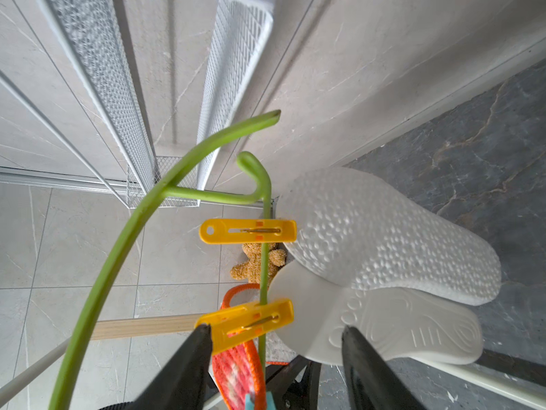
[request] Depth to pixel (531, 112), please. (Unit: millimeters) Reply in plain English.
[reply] About 221 millimeters from the camera.
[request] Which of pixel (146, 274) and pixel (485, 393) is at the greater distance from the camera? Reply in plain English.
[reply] Pixel (146, 274) is the more distant one.
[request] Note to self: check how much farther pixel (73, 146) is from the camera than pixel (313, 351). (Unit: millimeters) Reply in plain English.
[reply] Around 384 millimeters, I think.
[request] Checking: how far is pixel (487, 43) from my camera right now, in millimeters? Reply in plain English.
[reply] 229 millimeters or so.
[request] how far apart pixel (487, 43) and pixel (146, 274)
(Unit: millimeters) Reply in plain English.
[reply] I get 885 millimeters.
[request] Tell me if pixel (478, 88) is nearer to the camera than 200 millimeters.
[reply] no
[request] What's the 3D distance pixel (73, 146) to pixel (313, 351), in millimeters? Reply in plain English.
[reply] The distance is about 618 millimeters.
